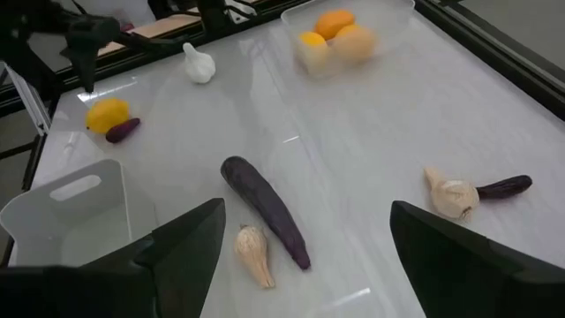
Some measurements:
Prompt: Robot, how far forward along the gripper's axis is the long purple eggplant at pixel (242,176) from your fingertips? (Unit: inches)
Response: 8.6

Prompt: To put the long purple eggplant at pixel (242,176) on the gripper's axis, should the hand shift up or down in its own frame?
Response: down

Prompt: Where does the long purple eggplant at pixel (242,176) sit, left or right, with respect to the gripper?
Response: left

